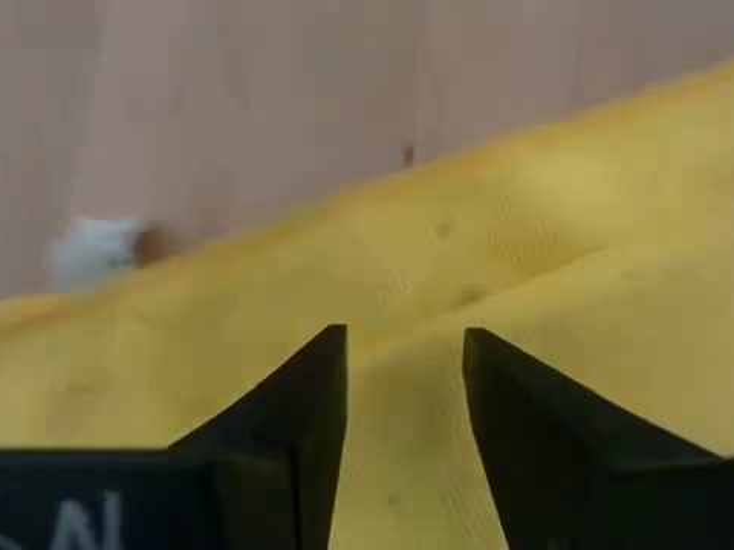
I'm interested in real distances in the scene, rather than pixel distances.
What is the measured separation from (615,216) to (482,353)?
6.6 centimetres

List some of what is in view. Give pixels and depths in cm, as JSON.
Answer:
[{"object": "small white tag", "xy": [101, 249], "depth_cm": 14.0}]

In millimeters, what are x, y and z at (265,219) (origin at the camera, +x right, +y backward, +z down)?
(-28, -140, -16)

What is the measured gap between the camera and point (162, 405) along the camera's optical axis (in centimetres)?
13.1

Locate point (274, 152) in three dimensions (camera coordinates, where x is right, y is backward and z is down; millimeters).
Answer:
(-26, -142, -35)

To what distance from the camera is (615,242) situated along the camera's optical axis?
0.131 meters

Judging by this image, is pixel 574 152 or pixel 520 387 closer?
pixel 520 387

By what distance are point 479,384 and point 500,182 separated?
0.061 m

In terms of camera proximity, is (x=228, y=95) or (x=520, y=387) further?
(x=228, y=95)

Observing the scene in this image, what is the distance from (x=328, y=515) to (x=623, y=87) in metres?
0.137

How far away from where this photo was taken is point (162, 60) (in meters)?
0.146

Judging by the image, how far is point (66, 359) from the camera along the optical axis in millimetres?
133

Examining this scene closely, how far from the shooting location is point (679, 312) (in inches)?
5.03

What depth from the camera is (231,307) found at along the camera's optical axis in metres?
0.133

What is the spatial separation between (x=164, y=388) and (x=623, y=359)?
0.391 feet

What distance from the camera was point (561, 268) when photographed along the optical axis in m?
0.130

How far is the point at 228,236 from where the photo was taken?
0.458 feet
